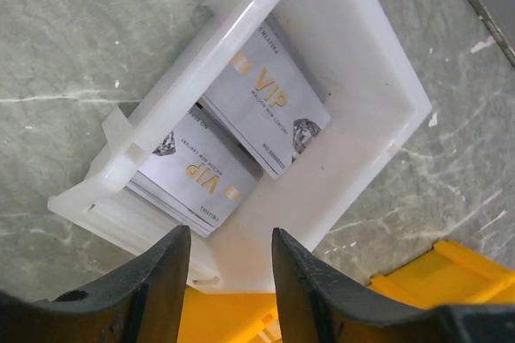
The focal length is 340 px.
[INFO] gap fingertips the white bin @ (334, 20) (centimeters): 12.0
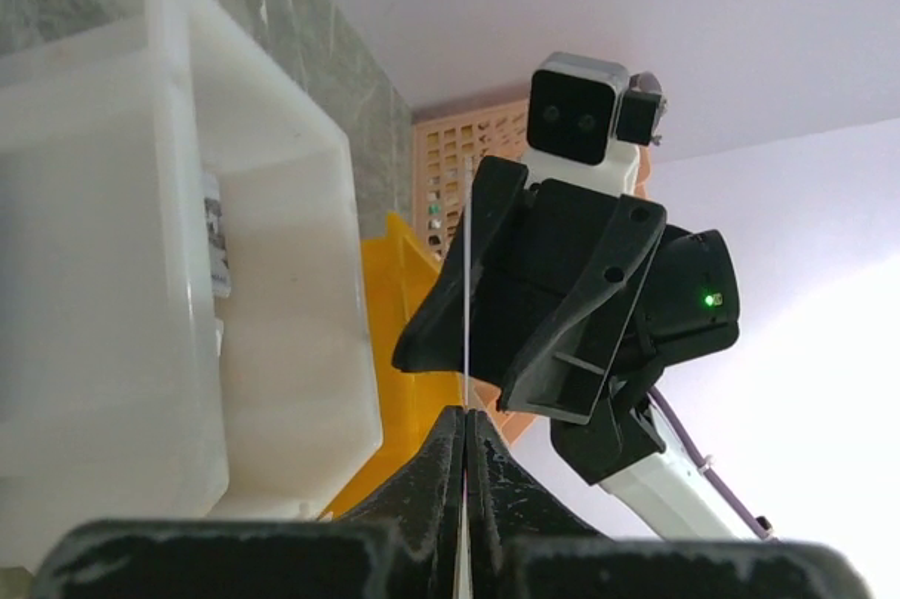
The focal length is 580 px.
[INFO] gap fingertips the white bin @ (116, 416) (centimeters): 9.0
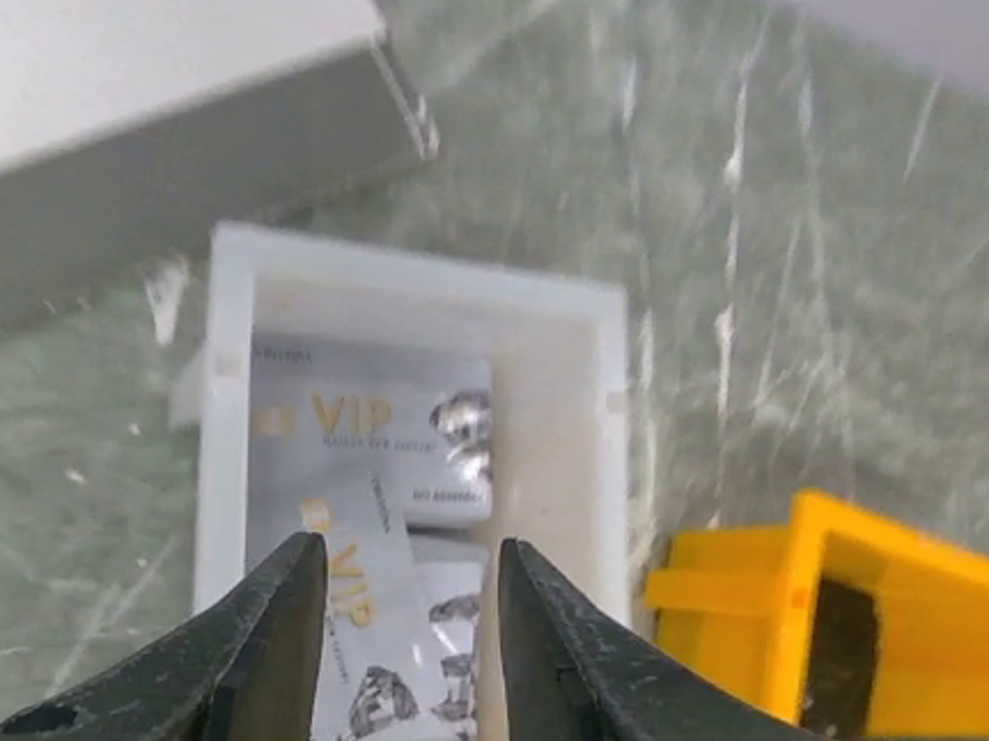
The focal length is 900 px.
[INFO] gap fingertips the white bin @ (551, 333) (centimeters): 13.7
